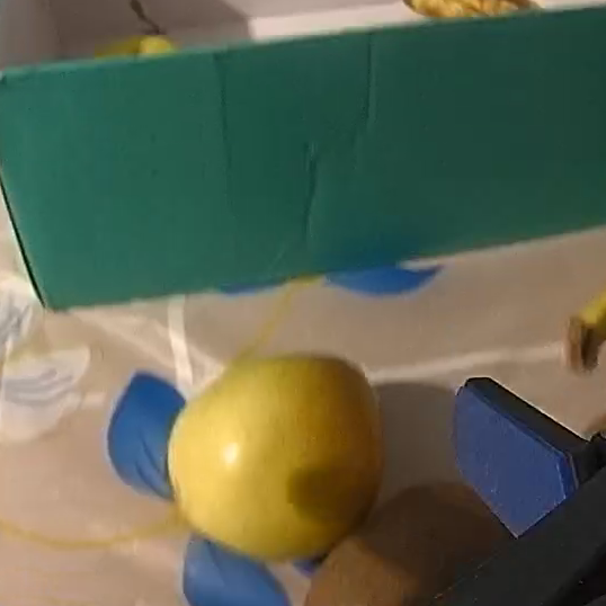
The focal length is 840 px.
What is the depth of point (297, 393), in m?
0.22
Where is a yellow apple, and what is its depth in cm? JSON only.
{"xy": [277, 455], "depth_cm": 21.4}
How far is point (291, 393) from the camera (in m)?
0.22
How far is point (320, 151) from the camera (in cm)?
28.2
